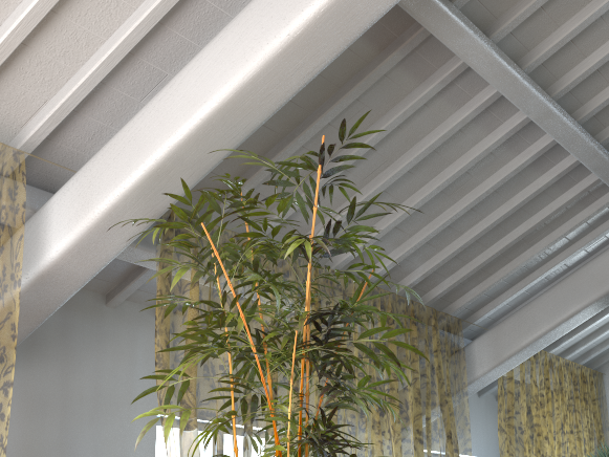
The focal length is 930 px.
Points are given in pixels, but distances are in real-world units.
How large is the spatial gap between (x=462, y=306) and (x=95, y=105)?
411cm

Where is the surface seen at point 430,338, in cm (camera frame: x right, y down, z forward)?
(157, 137, 1149)

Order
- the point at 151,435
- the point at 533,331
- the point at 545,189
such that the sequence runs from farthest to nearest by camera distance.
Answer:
the point at 533,331, the point at 545,189, the point at 151,435

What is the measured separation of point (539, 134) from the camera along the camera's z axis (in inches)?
240

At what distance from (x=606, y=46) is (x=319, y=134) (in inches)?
71.4

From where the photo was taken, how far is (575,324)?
7.47m

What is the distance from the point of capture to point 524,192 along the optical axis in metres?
6.58

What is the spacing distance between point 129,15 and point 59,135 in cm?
75

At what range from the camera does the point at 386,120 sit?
5312 mm

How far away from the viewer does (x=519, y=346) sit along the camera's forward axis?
748cm

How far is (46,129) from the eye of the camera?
4.37 metres

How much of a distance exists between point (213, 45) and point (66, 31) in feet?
2.11

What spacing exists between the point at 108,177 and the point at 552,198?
3.81 m

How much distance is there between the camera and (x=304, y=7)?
146 inches

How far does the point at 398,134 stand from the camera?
5.53m

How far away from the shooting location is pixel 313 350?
12.2ft

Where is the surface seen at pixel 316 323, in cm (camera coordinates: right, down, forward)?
(5, 37, 364)

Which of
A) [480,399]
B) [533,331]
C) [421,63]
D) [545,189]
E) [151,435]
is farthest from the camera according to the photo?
[480,399]

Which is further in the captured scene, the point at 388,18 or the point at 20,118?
the point at 388,18

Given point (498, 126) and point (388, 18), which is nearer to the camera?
point (388, 18)

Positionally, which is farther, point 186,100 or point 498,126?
point 498,126

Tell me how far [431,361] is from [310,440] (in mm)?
8603

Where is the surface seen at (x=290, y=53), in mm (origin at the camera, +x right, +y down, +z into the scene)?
(-54, -702, 3819)
